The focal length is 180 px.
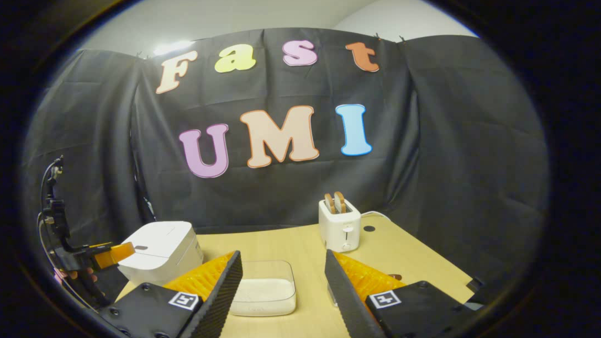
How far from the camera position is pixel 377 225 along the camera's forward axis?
75.2cm

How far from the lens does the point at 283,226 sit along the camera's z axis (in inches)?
36.19

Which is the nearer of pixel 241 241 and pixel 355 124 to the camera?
pixel 241 241

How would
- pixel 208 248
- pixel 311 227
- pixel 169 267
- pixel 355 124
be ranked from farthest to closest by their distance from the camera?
pixel 355 124, pixel 311 227, pixel 208 248, pixel 169 267

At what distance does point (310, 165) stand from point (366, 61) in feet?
2.737

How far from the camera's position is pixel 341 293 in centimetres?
8.6

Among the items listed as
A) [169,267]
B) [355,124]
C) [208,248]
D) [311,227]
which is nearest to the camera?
[169,267]

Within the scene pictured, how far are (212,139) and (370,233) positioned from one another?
0.906 metres

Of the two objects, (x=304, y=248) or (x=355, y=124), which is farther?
(x=355, y=124)

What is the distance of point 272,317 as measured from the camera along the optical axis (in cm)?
27.3

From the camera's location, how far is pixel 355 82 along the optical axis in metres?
0.868

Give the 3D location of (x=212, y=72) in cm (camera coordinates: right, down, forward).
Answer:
(-45.9, -62.3, 75.0)

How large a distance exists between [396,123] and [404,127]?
8.0 centimetres

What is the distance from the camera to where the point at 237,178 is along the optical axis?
857 mm

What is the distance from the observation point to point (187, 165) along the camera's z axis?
80.2cm

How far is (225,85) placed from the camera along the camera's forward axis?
2.544 ft

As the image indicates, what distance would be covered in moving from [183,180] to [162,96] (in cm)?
60.3

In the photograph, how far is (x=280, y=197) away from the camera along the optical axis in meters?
0.899

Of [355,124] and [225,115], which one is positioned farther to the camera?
[355,124]

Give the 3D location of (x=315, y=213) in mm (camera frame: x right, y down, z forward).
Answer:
(82, 271, 930)

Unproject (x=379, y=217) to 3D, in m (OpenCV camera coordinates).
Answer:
(0.422, 0.279, 0.832)

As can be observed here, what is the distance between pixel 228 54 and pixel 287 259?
1187mm

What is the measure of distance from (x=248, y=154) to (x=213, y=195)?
31.7 centimetres
